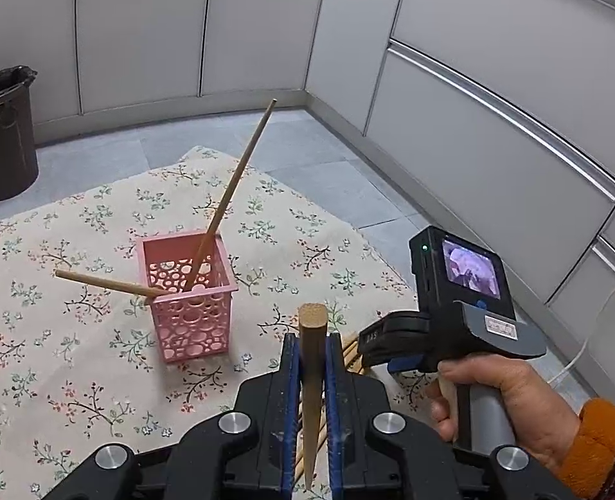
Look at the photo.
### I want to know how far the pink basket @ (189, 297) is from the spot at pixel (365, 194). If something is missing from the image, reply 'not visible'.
87.5 centimeters.

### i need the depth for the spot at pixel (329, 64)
124.7 centimeters.

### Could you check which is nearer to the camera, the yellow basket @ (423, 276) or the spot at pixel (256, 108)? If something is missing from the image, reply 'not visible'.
not visible

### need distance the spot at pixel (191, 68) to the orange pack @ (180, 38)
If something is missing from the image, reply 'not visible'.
not visible

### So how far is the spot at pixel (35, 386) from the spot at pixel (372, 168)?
110.9 centimeters.

